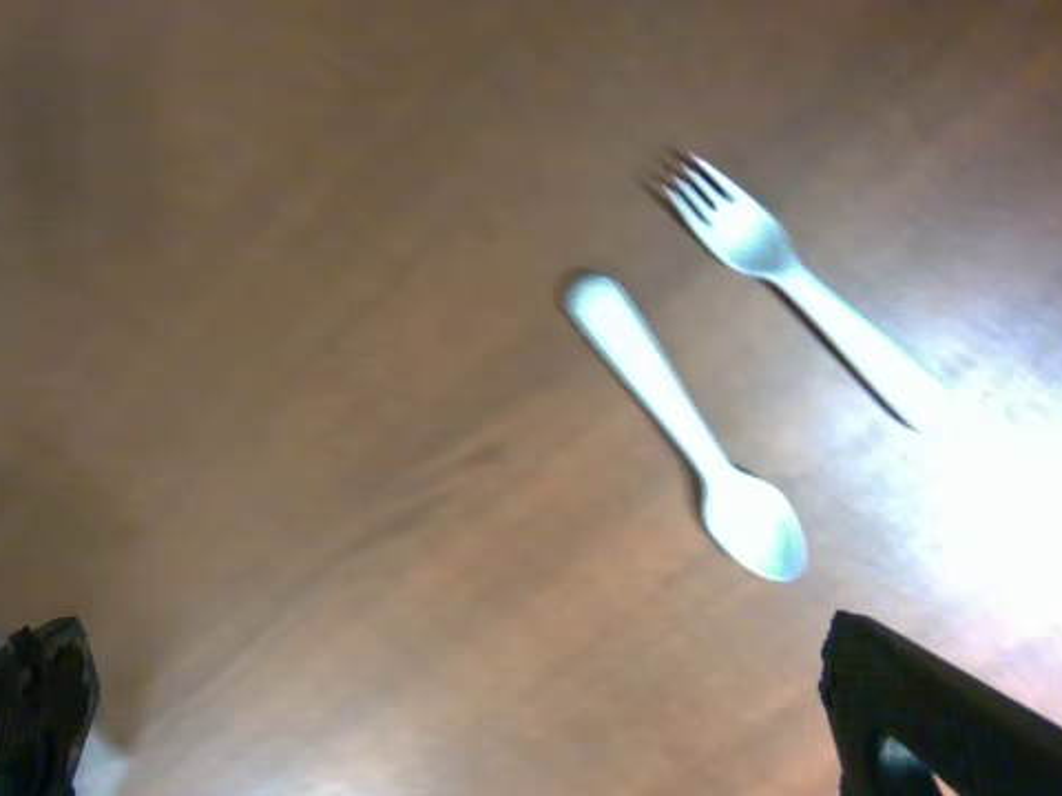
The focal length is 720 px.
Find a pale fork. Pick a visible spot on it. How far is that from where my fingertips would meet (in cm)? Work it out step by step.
Where the fingertips would meet: at (439, 659), depth ≈ 9.5 cm
Pale fork: at (740, 231), depth ≈ 29.1 cm
Ahead = object depth - fingertip depth = 29.1 - 9.5 = 19.6 cm
Right of the fingertips ≈ 12.2 cm
Down from the fingertips ≈ -10.2 cm
Distance = √(ahead² + right² + down²) = √(19.6² + 12.2² + (-10.2)²) = 25.2 cm
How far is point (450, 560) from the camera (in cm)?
34.6
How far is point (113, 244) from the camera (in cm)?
32.4
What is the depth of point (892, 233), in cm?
29.1
